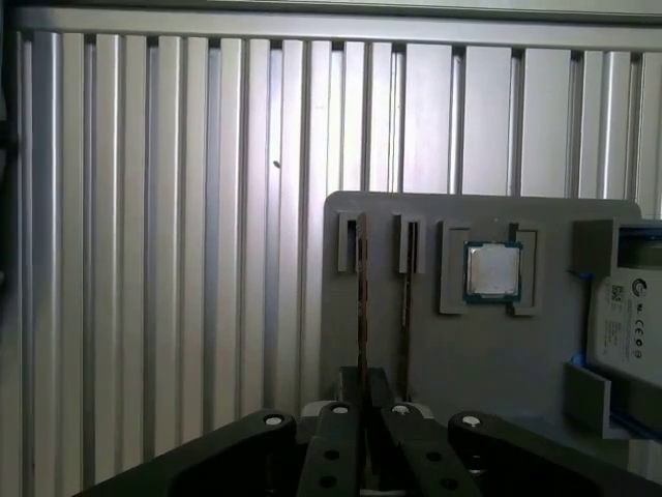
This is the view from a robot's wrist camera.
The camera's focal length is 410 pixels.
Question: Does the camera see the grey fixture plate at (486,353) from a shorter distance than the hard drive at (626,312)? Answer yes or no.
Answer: no

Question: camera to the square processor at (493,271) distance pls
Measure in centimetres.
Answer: Somewhere near 25.0 cm.

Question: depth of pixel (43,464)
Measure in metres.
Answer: Its depth is about 0.269 m.

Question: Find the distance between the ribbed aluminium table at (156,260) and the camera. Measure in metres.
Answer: It's about 0.265 m away.

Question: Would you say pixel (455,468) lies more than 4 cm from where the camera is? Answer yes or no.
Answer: yes

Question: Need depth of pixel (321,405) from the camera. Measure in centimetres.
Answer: Depth: 12.6 cm.

